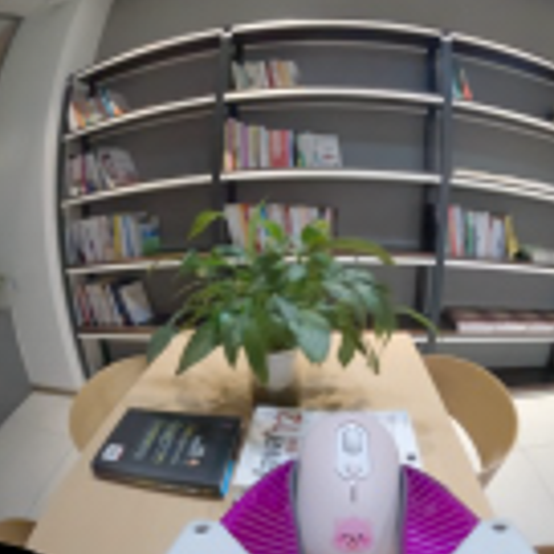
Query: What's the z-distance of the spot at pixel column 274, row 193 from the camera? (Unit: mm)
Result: The depth of the spot at pixel column 274, row 193 is 2029 mm.
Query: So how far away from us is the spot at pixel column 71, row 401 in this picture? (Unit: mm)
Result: In this image, the depth of the spot at pixel column 71, row 401 is roughly 2117 mm.
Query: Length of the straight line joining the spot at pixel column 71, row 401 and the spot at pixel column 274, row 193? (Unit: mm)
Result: Taking depth into account, the spot at pixel column 71, row 401 and the spot at pixel column 274, row 193 are 1971 mm apart.
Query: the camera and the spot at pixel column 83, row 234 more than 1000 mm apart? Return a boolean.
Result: true
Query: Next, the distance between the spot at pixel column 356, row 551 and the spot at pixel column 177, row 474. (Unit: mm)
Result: Taking depth into account, the spot at pixel column 356, row 551 and the spot at pixel column 177, row 474 are 454 mm apart.
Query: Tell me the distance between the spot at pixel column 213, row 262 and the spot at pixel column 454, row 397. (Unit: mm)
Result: The estimated distance from the spot at pixel column 454, row 397 to the spot at pixel column 213, row 262 is 710 mm.
